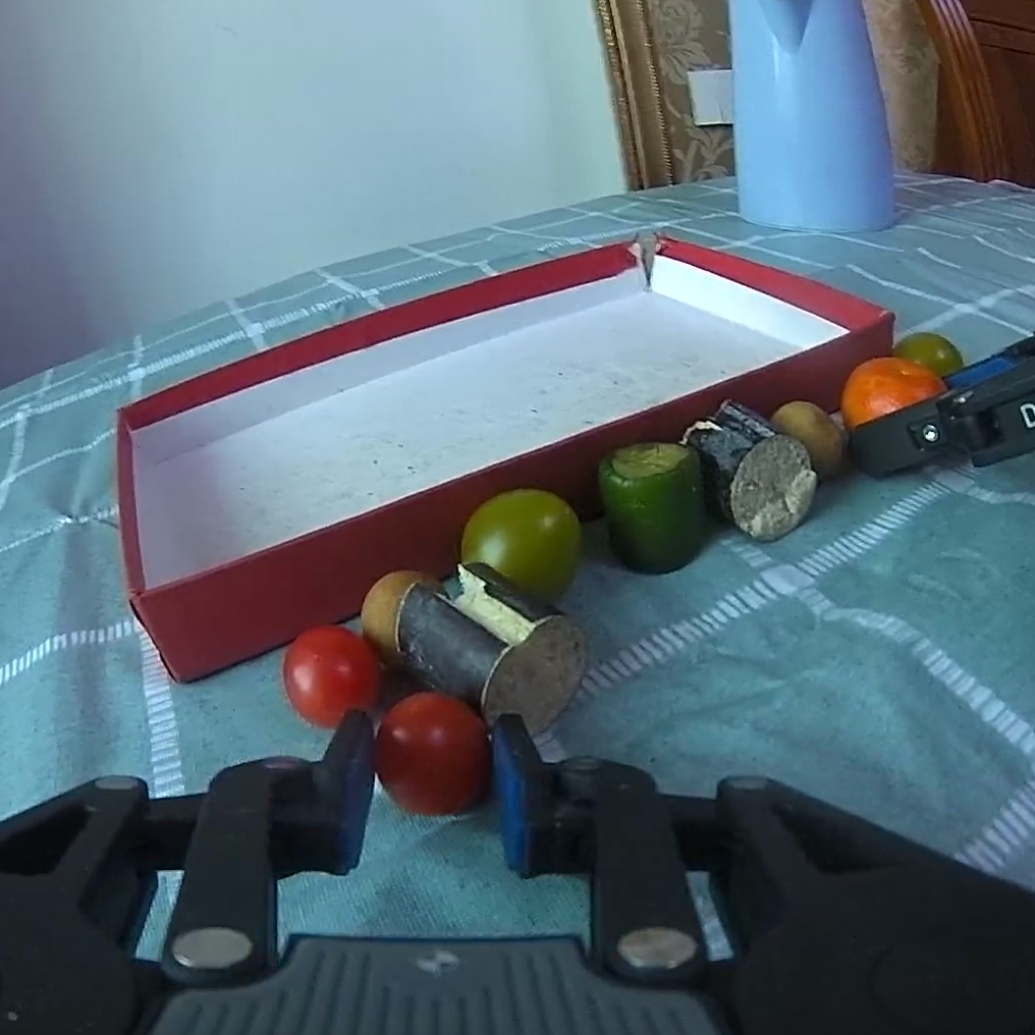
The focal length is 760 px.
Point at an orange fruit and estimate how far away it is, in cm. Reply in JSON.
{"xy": [878, 386], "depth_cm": 23.3}
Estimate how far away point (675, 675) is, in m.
0.187
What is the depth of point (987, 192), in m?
0.666
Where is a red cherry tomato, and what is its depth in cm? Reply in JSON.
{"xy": [432, 740], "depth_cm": 14.5}
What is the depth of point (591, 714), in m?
0.182
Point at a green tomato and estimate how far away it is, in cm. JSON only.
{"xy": [522, 533], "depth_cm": 20.9}
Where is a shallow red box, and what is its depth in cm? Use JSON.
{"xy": [330, 459], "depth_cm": 32.7}
